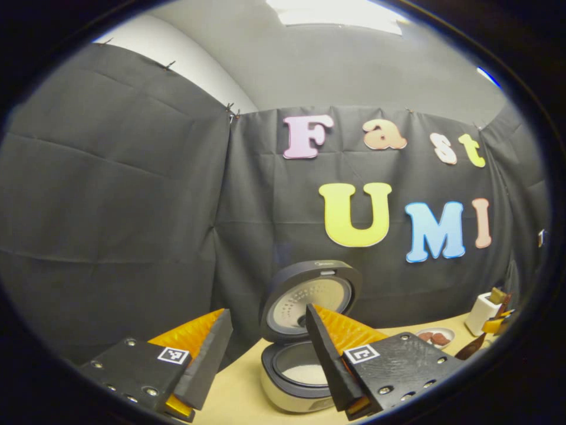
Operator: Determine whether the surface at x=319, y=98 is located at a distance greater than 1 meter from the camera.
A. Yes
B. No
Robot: A. Yes
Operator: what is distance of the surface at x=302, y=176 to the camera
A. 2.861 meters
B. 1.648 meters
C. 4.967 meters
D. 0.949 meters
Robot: D. 0.949 meters
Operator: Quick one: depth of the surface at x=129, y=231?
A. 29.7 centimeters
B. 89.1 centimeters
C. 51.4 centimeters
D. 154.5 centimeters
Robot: C. 51.4 centimeters
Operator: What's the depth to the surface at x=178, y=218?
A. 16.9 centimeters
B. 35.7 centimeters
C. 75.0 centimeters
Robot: C. 75.0 centimeters
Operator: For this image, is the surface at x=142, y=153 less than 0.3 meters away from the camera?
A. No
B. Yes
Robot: A. No
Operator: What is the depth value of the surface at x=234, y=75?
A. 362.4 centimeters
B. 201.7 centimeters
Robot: B. 201.7 centimeters
